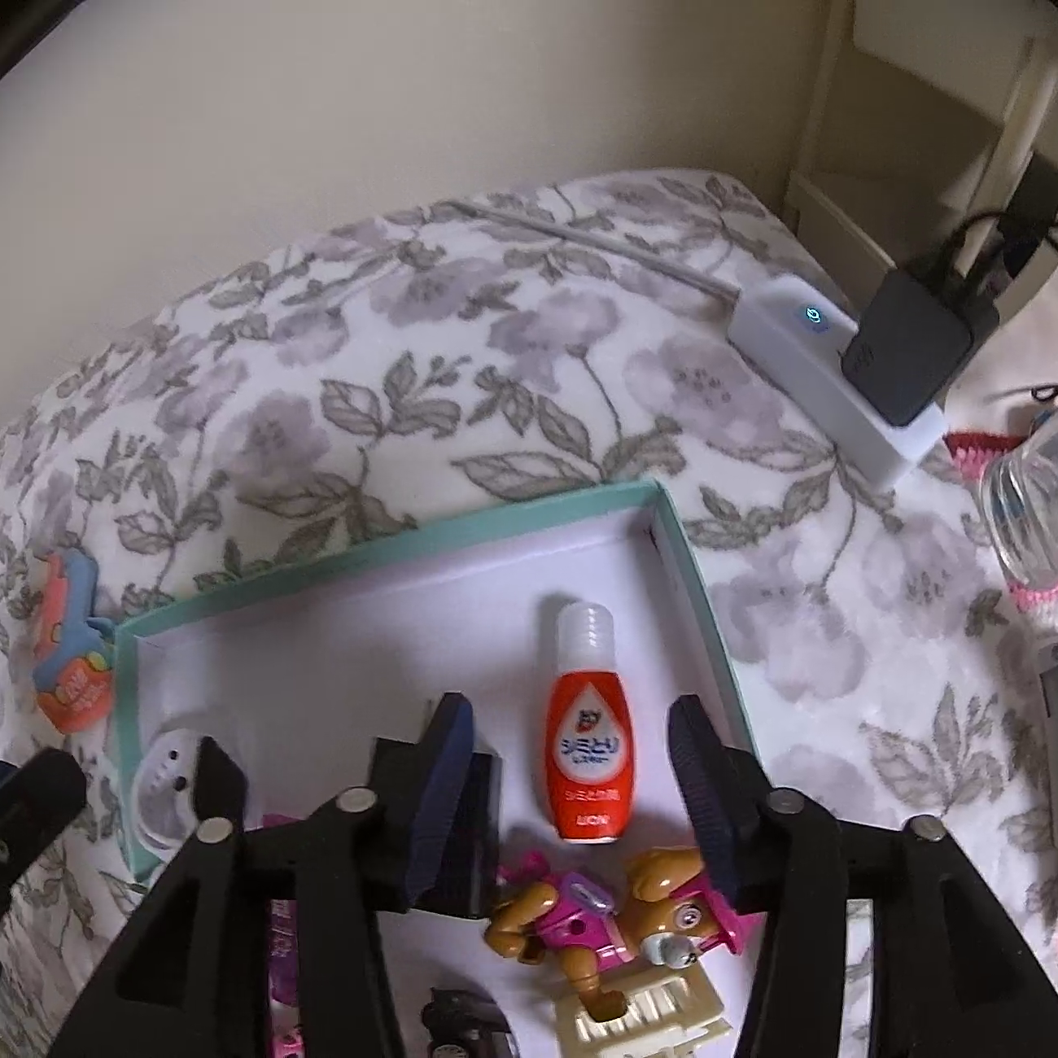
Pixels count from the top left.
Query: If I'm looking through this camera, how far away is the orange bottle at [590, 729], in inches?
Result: 5.6 inches.
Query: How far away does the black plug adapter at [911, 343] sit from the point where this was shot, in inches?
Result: 5.5 inches.
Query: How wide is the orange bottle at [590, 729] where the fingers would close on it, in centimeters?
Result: 2.5 centimeters.
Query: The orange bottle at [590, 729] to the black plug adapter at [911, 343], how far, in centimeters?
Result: 18.0 centimeters.
